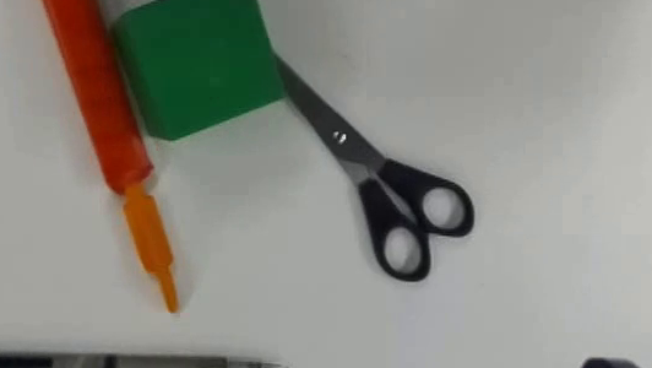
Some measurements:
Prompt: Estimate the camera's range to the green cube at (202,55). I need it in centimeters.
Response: 31.9 centimeters

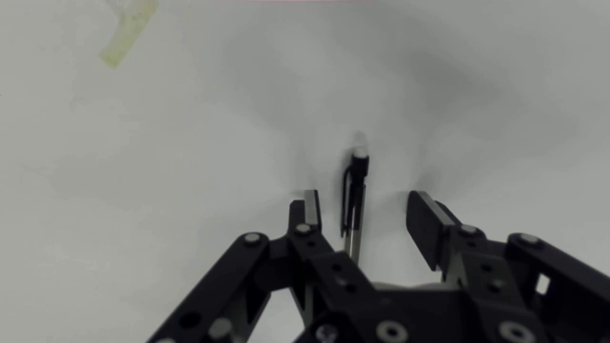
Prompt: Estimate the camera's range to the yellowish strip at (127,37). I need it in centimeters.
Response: 14.7 centimeters

